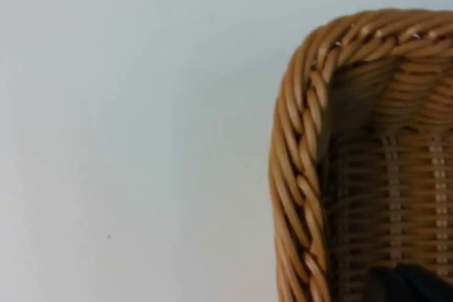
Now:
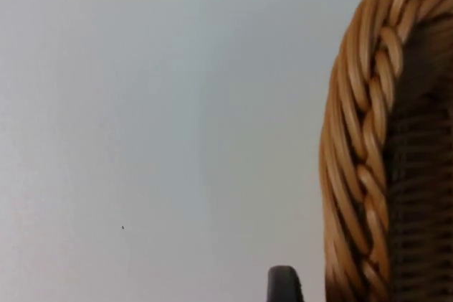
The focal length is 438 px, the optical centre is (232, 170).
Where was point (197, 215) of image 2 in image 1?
[175, 231]
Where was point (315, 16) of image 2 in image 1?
[276, 65]
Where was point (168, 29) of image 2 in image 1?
[153, 73]
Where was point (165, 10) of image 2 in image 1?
[151, 57]
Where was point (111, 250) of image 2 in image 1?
[98, 262]
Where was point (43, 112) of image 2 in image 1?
[43, 141]
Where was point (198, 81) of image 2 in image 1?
[178, 116]
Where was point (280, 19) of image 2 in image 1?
[247, 66]
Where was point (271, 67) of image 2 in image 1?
[240, 105]
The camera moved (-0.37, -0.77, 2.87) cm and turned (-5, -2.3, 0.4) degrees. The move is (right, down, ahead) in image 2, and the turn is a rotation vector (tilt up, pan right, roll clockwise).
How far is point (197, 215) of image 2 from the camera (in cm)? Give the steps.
Same point in image 1: (175, 231)
Lens distortion: small
Corrected for the turn = (175, 231) rotated by (5, 2.3, -0.4) degrees = (193, 193)
Parallax in y = 193 − 215 = -22 px
Pixels from centre = 193 − 170 = 23 px
Depth = (focal length × move down − pixels from centre × move ahead) ÷ parallax = (438 × (-0.77) − 23 × 2.87) ÷ (-22) = (-337.26 − 66.01) ÷ (-22) = -403.27 ÷ (-22) = 18.3 cm
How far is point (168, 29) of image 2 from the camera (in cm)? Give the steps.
Same point in image 1: (153, 73)
Lens distortion: small
Corrected for the turn = (153, 73) rotated by (5, 2.3, -0.4) degrees = (169, 33)
Parallax in y = 33 − 29 = 4 px, too small to triangulate
Depth ≈ 17.2 cm
